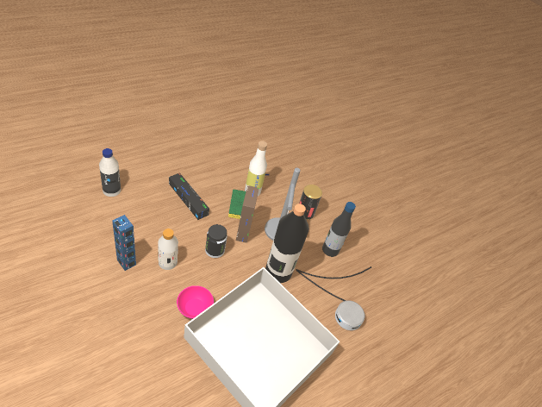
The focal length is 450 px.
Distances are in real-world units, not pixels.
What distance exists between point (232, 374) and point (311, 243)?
52.4cm

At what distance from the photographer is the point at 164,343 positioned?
4.033 ft

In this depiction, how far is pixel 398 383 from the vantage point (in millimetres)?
1270

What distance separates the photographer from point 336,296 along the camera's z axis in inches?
55.81

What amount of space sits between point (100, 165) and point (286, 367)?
0.84m

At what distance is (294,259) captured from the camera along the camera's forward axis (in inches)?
52.42

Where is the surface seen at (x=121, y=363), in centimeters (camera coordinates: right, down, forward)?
(-38.4, 41.2, 117.6)

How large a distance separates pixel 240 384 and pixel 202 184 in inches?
28.49

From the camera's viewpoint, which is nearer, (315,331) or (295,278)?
(315,331)

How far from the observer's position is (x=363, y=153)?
6.288ft

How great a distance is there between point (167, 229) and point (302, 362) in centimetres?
53.2

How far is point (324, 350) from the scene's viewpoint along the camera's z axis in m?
1.29

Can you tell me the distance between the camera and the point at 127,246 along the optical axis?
1277 mm

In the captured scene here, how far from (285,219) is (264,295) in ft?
0.90

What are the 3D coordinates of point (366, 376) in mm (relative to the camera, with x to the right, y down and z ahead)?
(267, 482, 1267)

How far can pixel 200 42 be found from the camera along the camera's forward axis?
2280mm

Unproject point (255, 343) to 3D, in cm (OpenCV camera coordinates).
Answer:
(-4.3, 39.1, 127.1)

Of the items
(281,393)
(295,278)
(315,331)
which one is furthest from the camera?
(295,278)

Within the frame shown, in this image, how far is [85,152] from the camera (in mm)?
1642

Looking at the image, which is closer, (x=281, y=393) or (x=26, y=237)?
(x=281, y=393)

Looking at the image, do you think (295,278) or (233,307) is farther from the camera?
(295,278)

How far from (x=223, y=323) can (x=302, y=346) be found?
9.23 inches

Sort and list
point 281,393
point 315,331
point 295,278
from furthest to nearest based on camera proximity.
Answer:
1. point 295,278
2. point 315,331
3. point 281,393
